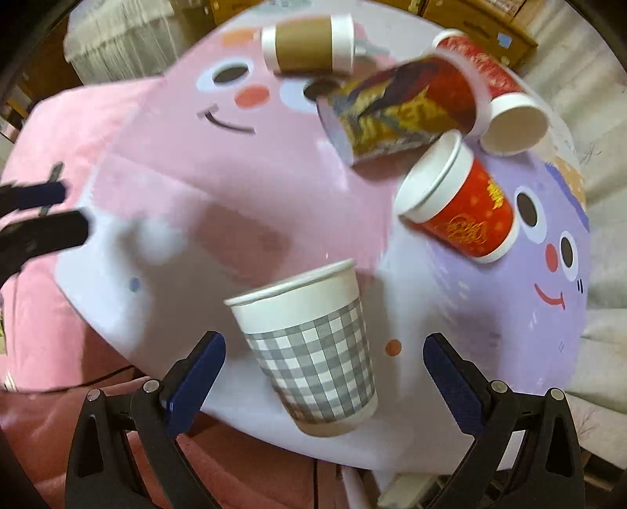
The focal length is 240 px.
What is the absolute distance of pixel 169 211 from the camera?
0.190 m

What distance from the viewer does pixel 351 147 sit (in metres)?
0.169

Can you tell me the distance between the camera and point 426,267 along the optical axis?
0.205 metres

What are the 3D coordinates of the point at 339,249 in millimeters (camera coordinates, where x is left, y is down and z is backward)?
(-15, -16, -200)

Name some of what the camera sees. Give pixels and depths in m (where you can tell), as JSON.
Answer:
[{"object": "checked cup", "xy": [314, 352]}, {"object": "round table", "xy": [243, 187], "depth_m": 0.198}]

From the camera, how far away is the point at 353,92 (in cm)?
14.7

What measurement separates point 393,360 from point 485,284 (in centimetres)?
12.8

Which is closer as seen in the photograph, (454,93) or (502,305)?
(454,93)

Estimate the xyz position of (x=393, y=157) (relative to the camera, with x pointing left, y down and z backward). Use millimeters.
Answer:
(-71, -109, -210)

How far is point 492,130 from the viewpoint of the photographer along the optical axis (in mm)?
190

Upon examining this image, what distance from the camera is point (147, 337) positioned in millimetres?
178

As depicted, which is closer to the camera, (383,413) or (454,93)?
(454,93)

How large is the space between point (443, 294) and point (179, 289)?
0.794ft

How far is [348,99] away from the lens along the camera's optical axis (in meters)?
0.148

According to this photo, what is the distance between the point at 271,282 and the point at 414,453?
238 mm

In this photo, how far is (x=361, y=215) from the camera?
204 millimetres

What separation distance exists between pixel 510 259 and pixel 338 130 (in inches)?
9.27
